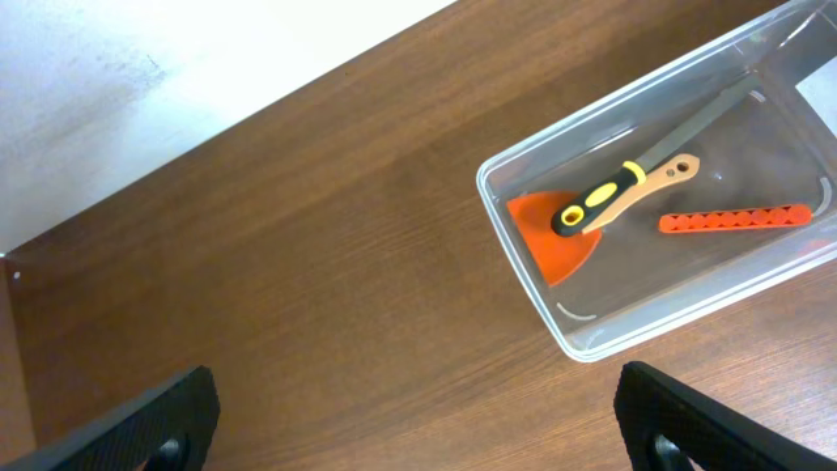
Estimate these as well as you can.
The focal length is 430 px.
The container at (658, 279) appears at a camera distance of 41.4 cm.
The lateral move that lines the hand up with the container is 23.4 cm right.
